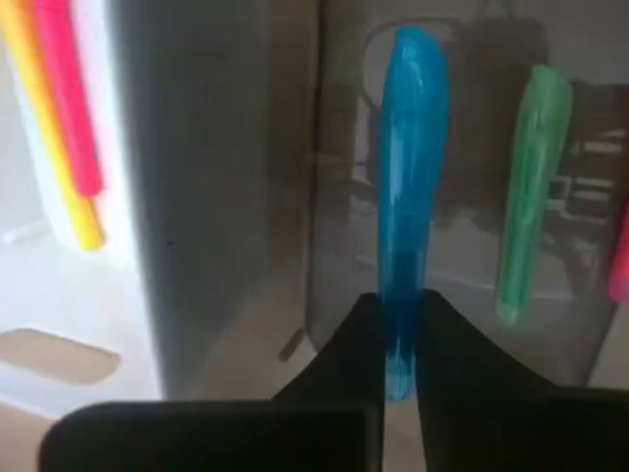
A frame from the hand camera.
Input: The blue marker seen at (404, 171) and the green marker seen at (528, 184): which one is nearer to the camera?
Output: the blue marker
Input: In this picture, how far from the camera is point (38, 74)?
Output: around 18.4 centimeters
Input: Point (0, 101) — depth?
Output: around 19.8 centimeters
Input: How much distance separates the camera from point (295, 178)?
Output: around 16.6 centimeters
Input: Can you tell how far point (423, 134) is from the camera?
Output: around 9.5 centimeters
